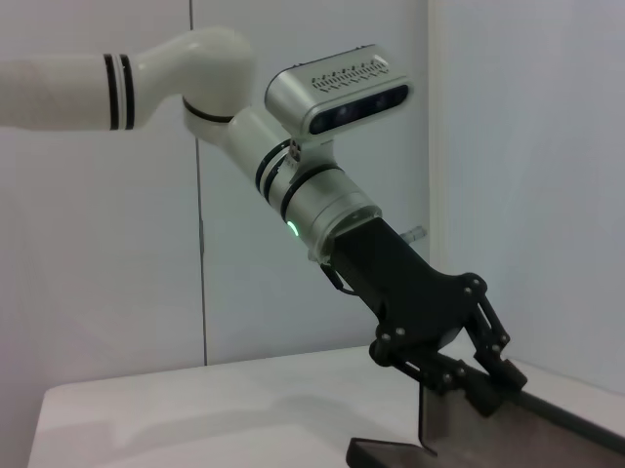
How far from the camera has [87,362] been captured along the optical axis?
2.286 feet

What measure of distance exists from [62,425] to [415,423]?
0.333 metres

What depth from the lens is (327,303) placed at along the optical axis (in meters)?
0.826

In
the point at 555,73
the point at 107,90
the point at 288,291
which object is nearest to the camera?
the point at 107,90

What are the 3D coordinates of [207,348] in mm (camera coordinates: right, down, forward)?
(-142, 144, 755)

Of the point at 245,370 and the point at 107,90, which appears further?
the point at 245,370

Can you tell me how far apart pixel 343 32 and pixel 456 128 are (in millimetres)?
200

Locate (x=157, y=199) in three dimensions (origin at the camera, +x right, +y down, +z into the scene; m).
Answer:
(-0.193, -0.043, 0.709)

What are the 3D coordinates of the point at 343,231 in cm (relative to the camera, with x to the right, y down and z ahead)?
(1.5, -0.3, 37.7)

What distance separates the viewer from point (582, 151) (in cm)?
64.1

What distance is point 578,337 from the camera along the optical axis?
0.681 meters

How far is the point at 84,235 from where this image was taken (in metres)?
0.680

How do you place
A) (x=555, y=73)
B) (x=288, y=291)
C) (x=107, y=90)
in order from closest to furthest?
(x=107, y=90)
(x=555, y=73)
(x=288, y=291)

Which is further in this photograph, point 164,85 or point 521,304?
point 521,304

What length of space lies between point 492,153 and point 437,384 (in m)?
0.496

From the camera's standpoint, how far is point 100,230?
0.686 meters

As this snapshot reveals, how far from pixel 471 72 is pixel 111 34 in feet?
1.458

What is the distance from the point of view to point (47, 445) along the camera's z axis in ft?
1.699

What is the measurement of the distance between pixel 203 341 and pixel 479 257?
15.15 inches

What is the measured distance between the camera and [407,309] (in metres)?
0.342

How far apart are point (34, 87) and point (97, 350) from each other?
0.410 m

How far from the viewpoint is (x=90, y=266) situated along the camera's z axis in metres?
0.687

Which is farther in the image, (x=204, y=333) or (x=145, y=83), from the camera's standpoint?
(x=204, y=333)
